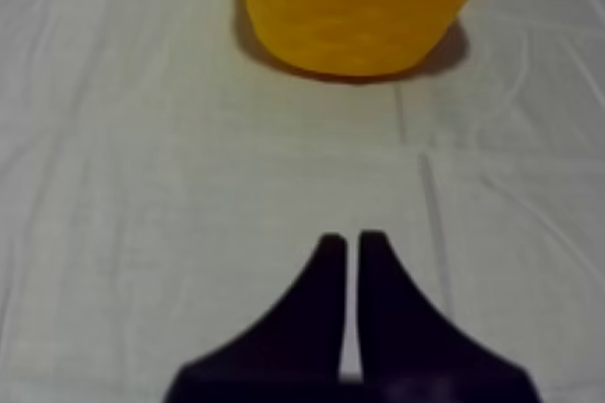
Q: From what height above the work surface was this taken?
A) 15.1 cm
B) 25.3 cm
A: B)
